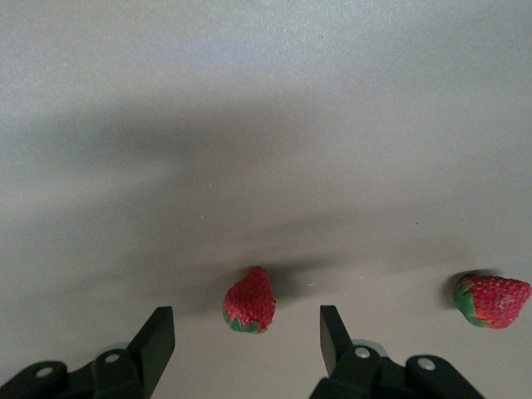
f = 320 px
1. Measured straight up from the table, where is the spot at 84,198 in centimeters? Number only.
0
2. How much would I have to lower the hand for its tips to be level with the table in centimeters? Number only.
4
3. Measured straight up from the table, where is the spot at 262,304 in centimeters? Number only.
2
